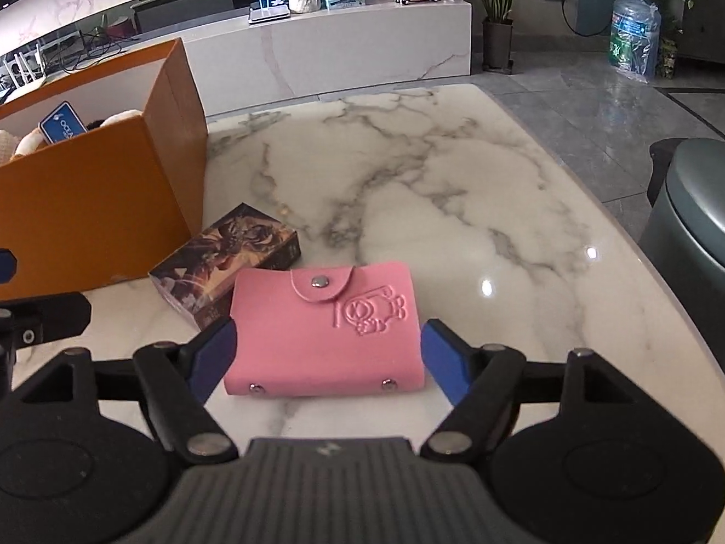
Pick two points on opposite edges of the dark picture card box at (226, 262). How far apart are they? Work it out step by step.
Physical size ~ 8.8 cm
Edge pixels: (170, 304), (281, 222)
Size in pixels = sqrt((281 - 170)**2 + (304 - 222)**2) = 138 px
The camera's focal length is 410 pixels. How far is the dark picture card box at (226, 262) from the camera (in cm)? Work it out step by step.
Distance = focal length * physical size / size in pixels = 410 * 8.8 / 138 = 26.1 cm
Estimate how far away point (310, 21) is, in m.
1.280
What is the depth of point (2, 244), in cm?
22.6
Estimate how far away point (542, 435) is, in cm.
5.4
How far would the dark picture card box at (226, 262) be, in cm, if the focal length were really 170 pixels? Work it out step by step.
Distance = focal length * physical size / size in pixels = 170 * 8.8 / 138 = 10.8 cm
